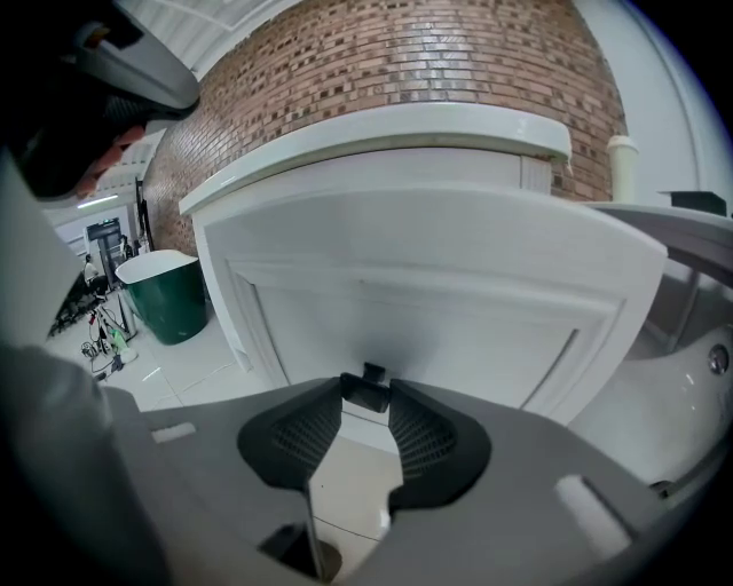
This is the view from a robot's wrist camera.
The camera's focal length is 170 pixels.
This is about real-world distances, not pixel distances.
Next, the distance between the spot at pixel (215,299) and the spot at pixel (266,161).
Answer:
58.3 centimeters
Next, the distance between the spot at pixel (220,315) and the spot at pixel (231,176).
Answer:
55.6 centimeters
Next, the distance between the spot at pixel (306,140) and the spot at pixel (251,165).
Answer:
13.7 centimeters
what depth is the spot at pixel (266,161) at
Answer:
23.6 centimeters
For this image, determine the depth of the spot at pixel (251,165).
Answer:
24.7 centimeters
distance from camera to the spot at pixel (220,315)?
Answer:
57.6 centimeters
